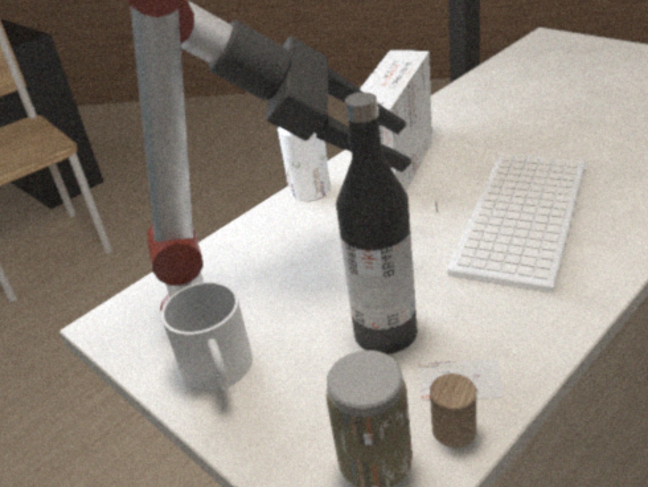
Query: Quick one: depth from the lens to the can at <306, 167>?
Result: 103.5 cm
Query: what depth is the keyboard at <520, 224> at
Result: 93.2 cm
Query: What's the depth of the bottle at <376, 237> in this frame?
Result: 69.7 cm
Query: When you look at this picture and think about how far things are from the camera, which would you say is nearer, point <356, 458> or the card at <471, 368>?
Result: Point <356, 458>
